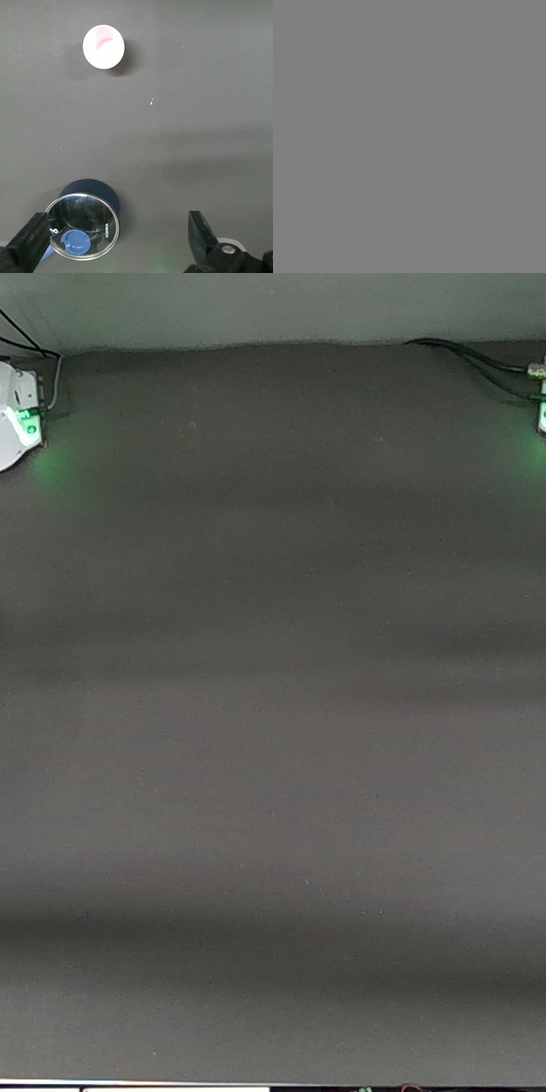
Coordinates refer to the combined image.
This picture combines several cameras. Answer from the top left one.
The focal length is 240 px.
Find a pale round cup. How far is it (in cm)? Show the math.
Position in the image: (102, 46)
Edge pixels: (103, 25), (103, 69)
Size in pixels = 69 - 25 = 44 px
Actual size ≈ 7.8 cm
Distance = focal length * actual size / size in pixels = 240 * 7.8 / 44 = 42.5 cm
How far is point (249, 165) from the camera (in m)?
0.579
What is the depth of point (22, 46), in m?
0.513
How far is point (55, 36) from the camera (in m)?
0.509
